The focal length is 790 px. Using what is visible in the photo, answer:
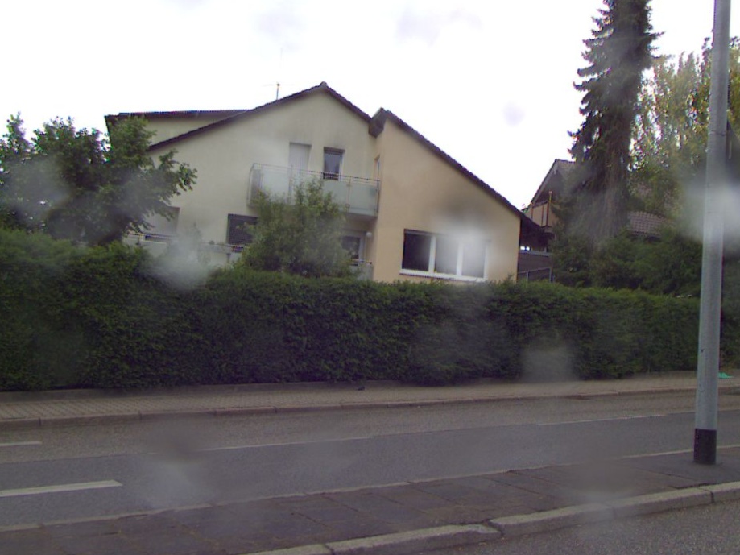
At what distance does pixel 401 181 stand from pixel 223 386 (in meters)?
14.8

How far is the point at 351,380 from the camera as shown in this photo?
1646cm

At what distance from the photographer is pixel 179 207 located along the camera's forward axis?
27371 millimetres

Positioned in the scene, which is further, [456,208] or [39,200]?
[456,208]

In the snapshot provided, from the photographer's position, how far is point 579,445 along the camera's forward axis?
9365 millimetres

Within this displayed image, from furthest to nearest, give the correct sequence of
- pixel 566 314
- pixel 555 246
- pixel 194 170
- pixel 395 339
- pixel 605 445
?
pixel 555 246 → pixel 194 170 → pixel 566 314 → pixel 395 339 → pixel 605 445

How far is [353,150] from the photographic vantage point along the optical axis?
29.2 m

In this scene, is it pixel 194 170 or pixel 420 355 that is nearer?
pixel 420 355

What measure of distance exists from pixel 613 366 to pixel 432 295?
6.36 m

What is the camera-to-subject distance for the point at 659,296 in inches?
872

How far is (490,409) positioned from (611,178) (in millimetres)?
18979

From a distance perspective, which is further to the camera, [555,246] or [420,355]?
[555,246]

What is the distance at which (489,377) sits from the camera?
1847 cm

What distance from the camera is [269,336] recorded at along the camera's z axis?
1531cm

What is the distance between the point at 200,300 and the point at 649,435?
8.10 meters

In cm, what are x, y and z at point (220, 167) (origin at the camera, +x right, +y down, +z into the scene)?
(-529, -373, 2782)

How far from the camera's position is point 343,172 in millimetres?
29031

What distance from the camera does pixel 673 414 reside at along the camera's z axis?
12943mm

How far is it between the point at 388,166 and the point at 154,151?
8.12 meters

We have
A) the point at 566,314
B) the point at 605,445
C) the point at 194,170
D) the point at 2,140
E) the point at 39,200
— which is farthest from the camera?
the point at 194,170

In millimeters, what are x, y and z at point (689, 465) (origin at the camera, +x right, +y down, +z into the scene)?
(2993, 1693, 7515)

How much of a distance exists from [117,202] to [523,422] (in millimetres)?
14813

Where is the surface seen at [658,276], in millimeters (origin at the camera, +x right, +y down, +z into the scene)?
(8876, -13, 24876)
